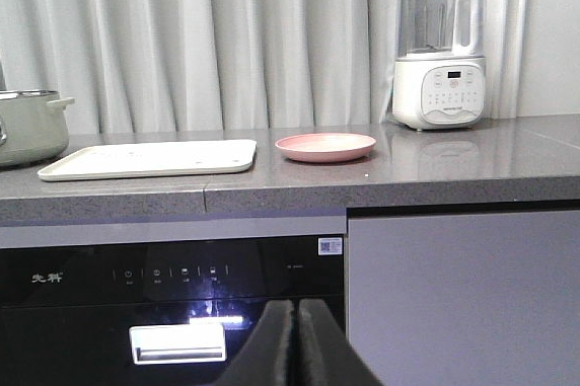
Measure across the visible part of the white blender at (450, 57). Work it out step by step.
True size ≈ 19.6 cm
Endpoints: (397, 57), (484, 57)
Apparent size = 484 - 397 = 87 px
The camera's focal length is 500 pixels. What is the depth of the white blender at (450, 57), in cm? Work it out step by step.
Depth = focal length × true size / apparent size = 500 × 19.6 / 87 = 112.6 cm
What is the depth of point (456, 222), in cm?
81.0
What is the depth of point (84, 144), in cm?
125.0
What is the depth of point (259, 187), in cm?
78.9
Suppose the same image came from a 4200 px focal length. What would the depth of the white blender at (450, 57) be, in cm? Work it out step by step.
Depth = focal length × true size / apparent size = 4200 × 19.6 / 87 = 946.2 cm
